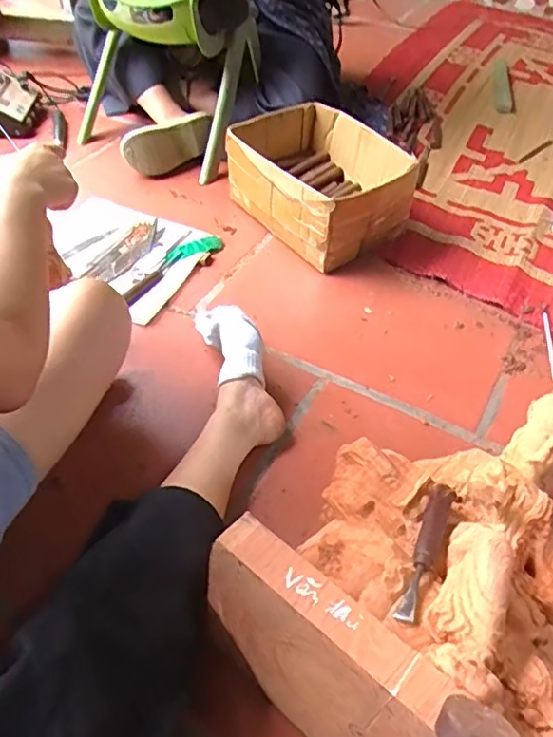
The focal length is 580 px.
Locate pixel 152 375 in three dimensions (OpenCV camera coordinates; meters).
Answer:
(-0.200, 0.012, 0.935)

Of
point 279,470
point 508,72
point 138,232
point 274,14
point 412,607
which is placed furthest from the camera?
point 508,72

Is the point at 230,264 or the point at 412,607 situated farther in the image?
the point at 230,264

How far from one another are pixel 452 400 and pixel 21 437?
61.0cm

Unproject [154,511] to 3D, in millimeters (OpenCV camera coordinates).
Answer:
(-142, 167, 674)

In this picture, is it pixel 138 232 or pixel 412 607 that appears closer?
pixel 412 607

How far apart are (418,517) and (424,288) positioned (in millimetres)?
550

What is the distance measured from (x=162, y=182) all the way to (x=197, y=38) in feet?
0.952

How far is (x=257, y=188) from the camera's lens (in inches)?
43.83

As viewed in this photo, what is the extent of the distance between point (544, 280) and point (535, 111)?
688 mm

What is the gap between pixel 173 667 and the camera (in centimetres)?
51.7

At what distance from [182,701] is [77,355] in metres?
0.381

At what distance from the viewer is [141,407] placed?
89.4 cm

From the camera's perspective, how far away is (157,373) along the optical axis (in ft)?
3.079

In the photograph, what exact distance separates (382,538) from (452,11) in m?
2.007

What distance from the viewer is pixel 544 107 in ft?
4.992

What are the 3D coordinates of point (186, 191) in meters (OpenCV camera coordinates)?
(-0.196, -0.388, 1.265)

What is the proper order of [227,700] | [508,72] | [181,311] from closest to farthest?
1. [227,700]
2. [181,311]
3. [508,72]

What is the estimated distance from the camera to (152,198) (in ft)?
4.198

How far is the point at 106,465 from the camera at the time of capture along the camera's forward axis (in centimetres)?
83.9

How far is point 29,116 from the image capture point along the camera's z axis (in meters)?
1.414

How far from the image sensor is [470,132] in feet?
4.732

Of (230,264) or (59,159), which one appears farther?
(230,264)
